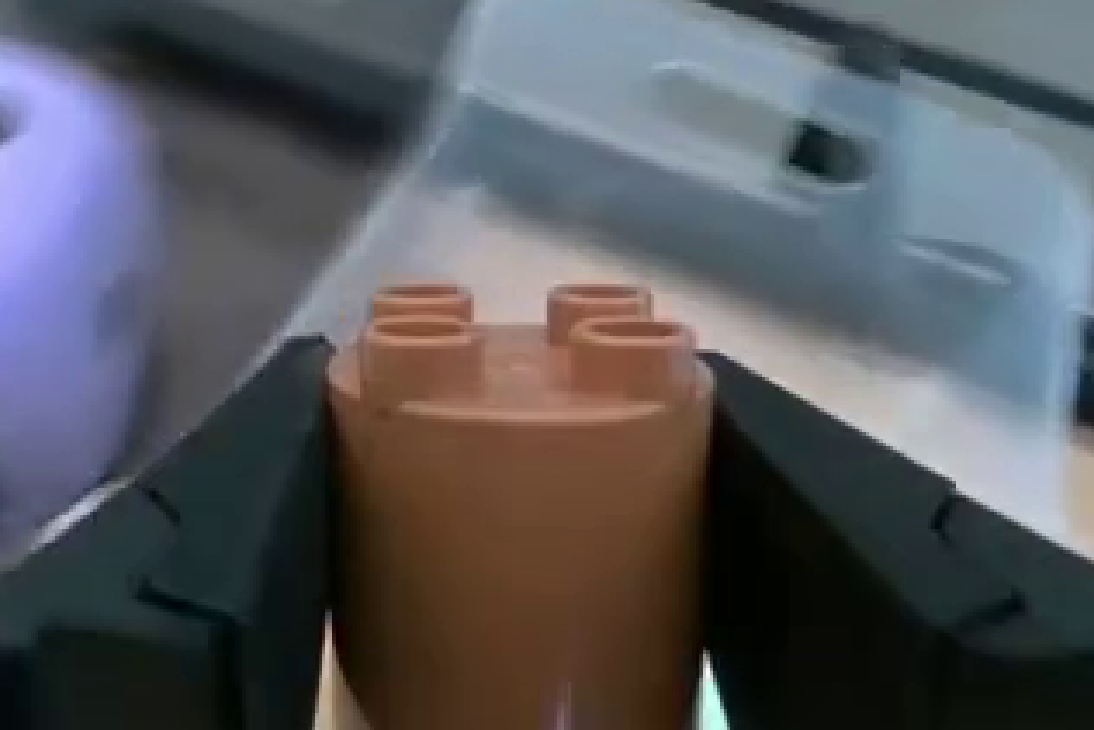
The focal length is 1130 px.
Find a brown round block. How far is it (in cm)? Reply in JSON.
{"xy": [521, 427], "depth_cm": 7.9}
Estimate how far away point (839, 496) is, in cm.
7.4
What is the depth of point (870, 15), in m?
1.875
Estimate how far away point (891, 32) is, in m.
1.848
